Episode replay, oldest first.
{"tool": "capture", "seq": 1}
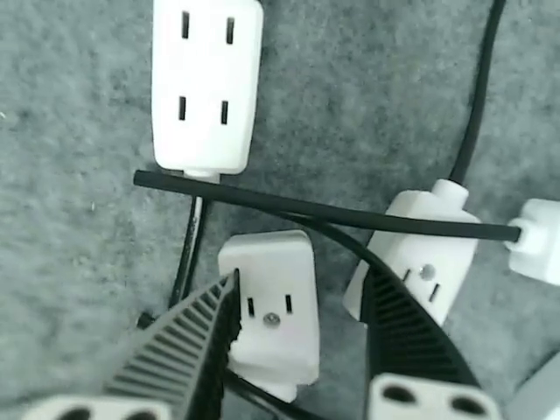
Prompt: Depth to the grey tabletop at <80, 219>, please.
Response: around 14.4 cm

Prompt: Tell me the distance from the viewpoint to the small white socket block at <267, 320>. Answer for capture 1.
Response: around 13.8 cm

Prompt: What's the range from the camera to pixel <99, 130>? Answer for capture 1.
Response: around 13.6 cm

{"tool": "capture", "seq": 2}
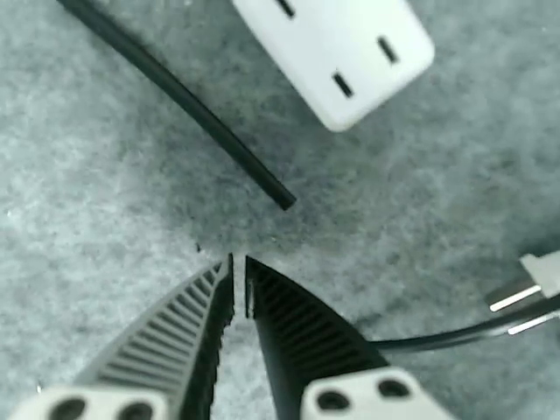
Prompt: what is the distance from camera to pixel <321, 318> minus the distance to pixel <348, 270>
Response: around -4.0 cm

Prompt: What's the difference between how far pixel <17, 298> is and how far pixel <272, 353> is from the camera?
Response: around 5.2 cm

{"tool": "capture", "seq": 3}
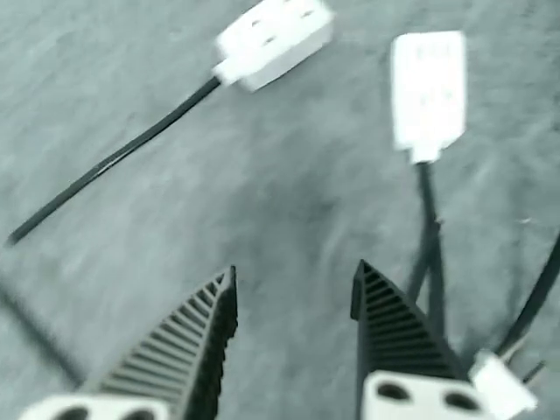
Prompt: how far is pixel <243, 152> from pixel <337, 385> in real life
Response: around 11.2 cm

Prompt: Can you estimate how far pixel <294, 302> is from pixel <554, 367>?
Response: around 11.3 cm

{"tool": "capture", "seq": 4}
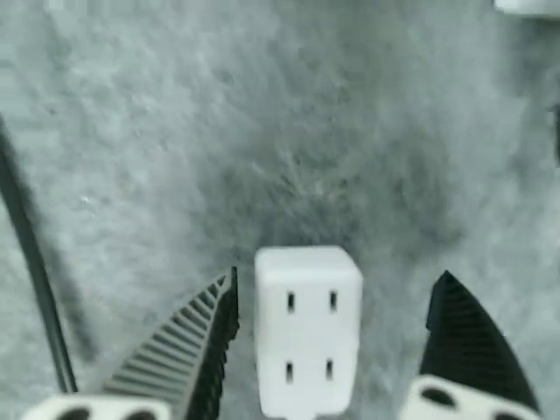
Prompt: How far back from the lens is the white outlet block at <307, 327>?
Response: around 9.6 cm

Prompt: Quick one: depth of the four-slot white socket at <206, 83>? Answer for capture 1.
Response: around 12.1 cm

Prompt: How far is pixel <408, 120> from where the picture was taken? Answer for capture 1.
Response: around 15.1 cm

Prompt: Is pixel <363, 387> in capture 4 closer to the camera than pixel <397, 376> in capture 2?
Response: no

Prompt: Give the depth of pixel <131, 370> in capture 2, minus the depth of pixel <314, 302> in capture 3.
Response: -9.3 cm

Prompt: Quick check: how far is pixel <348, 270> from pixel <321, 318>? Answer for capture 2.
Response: around 4.3 cm

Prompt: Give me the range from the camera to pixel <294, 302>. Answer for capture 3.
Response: around 17.9 cm

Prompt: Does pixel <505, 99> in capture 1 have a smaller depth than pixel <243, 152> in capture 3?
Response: yes

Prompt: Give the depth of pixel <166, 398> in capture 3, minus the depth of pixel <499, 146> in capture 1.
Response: -7.7 cm

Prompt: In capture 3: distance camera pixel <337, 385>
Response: around 17.7 cm

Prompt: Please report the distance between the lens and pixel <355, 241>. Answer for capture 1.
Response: around 13.7 cm

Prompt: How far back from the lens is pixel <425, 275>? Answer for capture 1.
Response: around 13.8 cm

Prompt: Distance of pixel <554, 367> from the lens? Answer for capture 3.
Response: around 16.7 cm

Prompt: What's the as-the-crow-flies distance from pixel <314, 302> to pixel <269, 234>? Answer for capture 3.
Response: around 3.7 cm

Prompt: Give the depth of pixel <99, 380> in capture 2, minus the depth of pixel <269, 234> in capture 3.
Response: -9.8 cm

